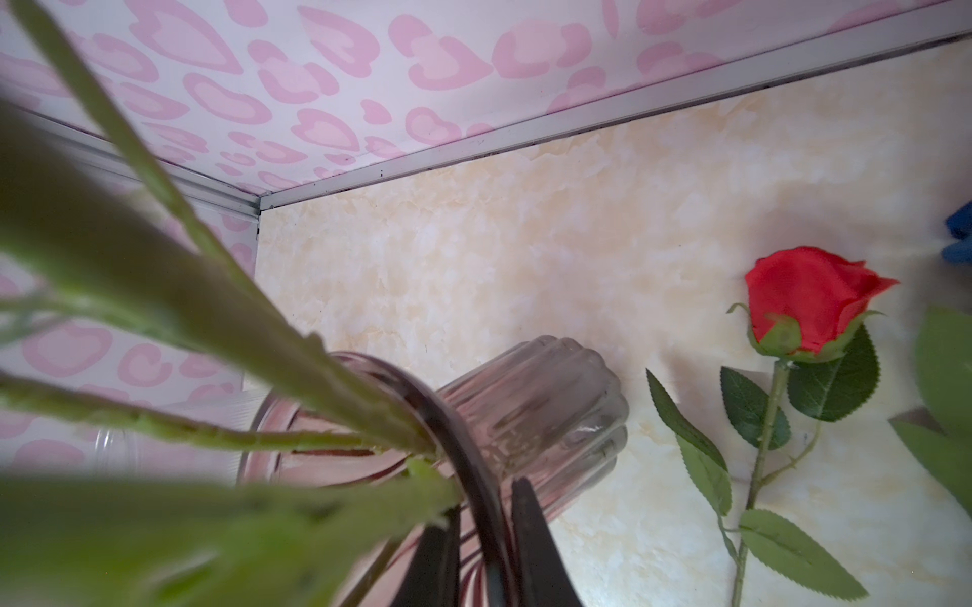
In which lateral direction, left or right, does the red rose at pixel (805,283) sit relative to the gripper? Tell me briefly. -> Right, that's it.
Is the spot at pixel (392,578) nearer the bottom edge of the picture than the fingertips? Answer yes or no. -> Yes.
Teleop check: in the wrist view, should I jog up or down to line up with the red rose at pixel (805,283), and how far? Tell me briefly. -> Estimate: 19 millimetres up.
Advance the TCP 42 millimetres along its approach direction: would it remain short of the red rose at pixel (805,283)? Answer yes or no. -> yes
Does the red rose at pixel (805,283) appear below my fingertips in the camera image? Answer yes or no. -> No.
